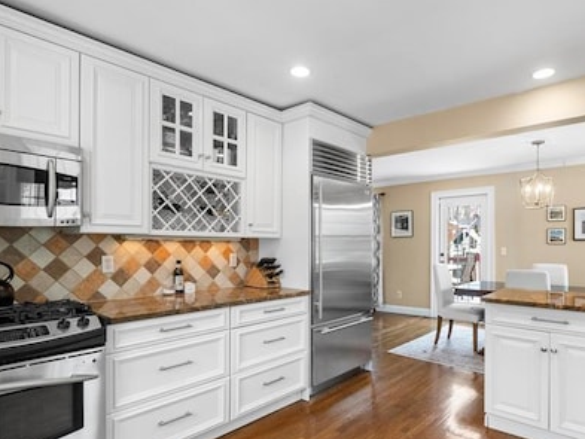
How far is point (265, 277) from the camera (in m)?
3.365
